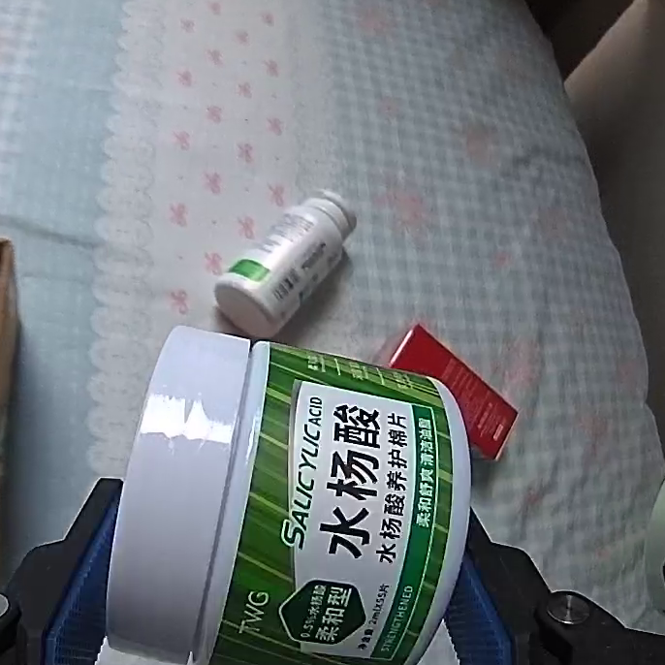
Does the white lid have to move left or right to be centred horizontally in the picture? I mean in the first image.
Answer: Right
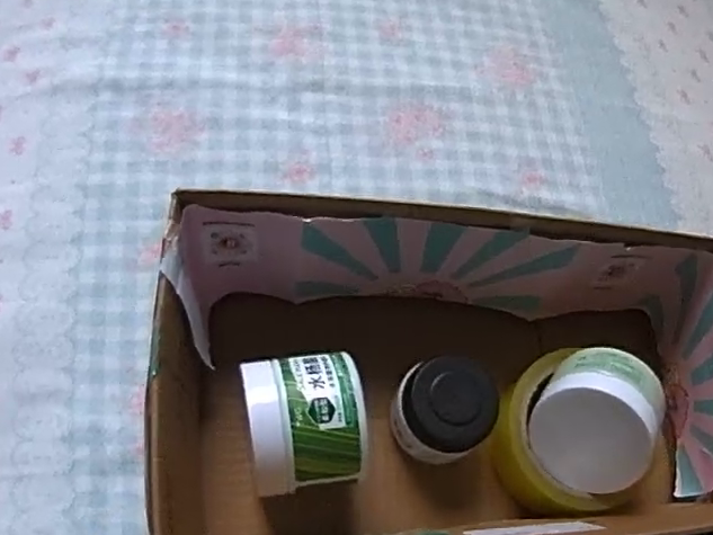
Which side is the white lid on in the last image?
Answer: Right
